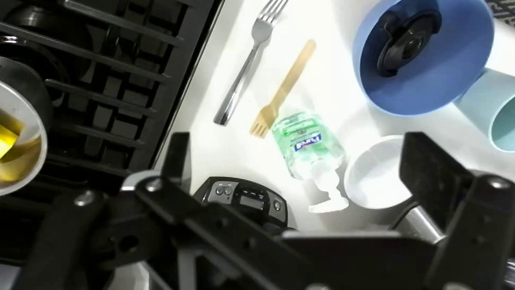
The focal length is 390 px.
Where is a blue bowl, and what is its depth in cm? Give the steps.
Position in the image: (451, 49)
Endpoints: (358, 79), (491, 13)
Size in pixels = sqrt((491 - 358)**2 + (79 - 13)**2) = 148 px
Actual size ~ 18.2 cm
Depth = focal length * actual size / size in pixels = 390 * 18.2 / 148 = 48.0 cm
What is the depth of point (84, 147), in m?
0.55
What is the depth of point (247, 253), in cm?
8.1
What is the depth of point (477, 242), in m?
0.08
